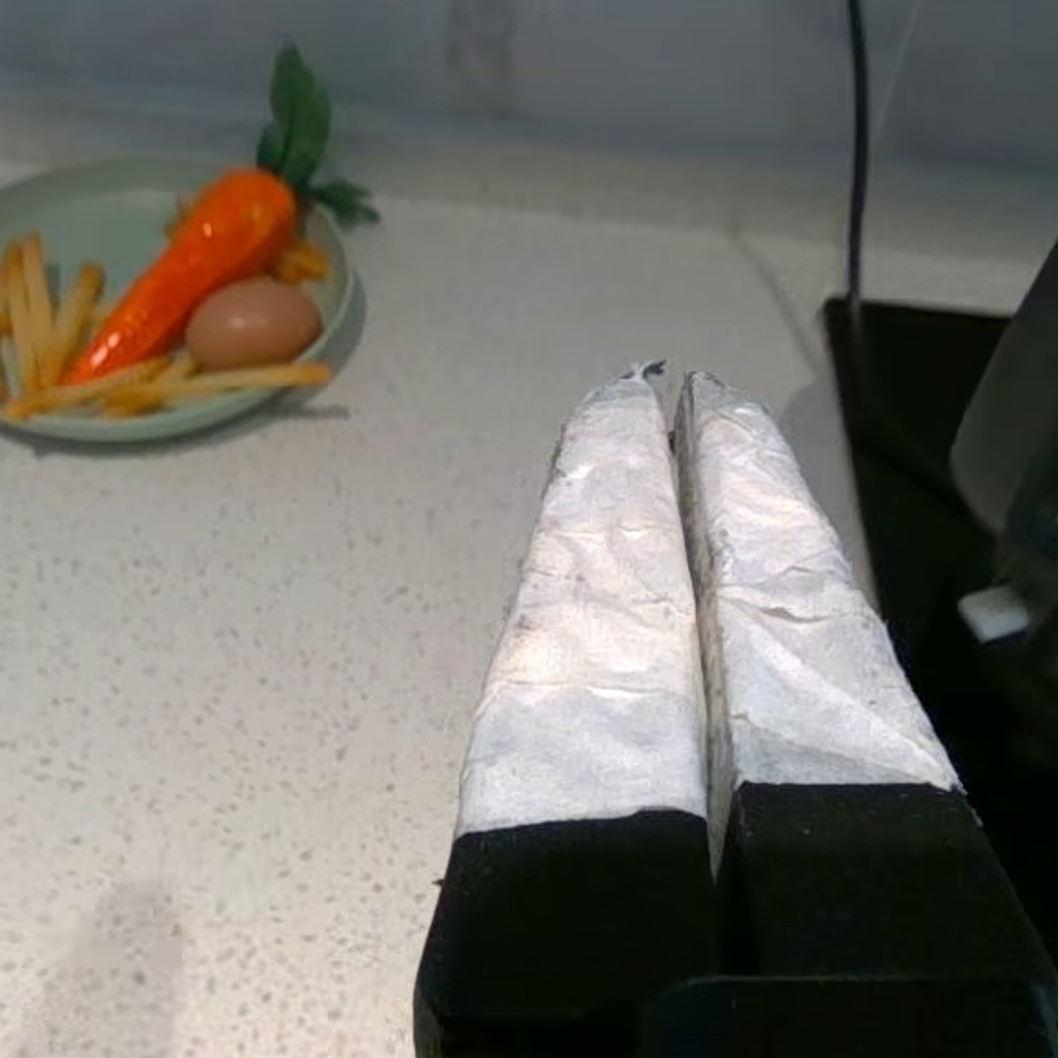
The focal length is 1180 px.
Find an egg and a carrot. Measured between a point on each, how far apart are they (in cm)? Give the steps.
Egg: at (257, 319), depth ≈ 50.9 cm
Carrot: at (233, 228), depth ≈ 54.3 cm
Offset across the image ≈ 5.1 cm
Depth offset = 54.3 − 50.9 = 3.4 cm
Straight-line distance = √(offset across the image² + depth offset²) = √(5.1² + 3.4²) = 6.1 cm
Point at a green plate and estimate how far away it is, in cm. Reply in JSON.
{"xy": [95, 206], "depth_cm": 59.7}
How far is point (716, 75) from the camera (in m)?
0.612
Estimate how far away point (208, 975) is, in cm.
35.6
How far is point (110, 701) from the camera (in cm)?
41.8
